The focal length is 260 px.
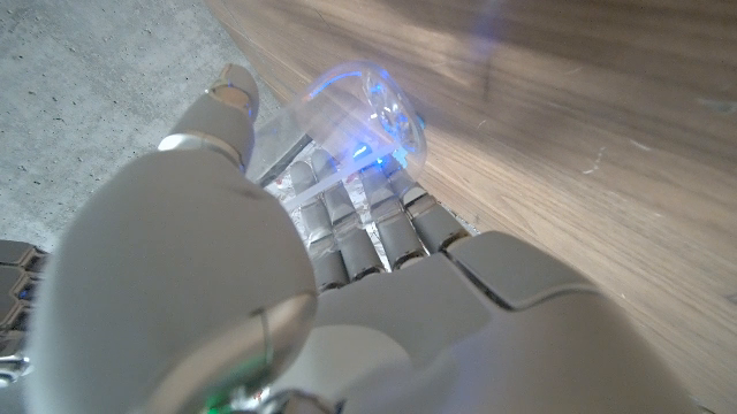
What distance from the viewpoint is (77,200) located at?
674 mm

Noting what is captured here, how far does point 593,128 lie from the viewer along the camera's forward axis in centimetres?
10.5

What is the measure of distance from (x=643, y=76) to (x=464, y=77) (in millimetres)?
73

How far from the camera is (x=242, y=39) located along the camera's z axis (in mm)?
561

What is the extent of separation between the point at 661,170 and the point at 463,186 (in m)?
0.14

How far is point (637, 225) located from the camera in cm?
12.2

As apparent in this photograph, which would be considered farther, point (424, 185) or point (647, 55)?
point (424, 185)

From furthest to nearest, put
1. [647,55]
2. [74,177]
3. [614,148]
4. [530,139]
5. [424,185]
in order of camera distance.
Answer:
[74,177], [424,185], [530,139], [614,148], [647,55]

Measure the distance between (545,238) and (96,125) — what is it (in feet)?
2.99

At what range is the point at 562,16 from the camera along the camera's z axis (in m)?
0.09

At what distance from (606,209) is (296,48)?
34.4 centimetres

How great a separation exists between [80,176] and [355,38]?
33.07 inches

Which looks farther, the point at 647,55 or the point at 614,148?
the point at 614,148

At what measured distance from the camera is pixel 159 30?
0.60 meters

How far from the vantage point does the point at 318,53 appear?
281 millimetres

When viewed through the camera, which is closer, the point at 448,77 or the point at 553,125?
the point at 553,125

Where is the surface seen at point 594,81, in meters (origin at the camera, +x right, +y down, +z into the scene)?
(0.084, -0.044, 0.093)

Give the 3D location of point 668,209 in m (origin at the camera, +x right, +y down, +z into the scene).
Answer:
(0.125, -0.001, 0.106)

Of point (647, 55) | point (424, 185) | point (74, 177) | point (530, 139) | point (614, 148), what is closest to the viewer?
point (647, 55)

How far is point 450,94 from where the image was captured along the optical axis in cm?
15.9

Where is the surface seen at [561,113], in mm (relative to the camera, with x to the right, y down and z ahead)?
(86, -40, 112)

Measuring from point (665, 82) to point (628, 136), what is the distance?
0.074 feet

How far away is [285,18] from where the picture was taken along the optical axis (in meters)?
0.28
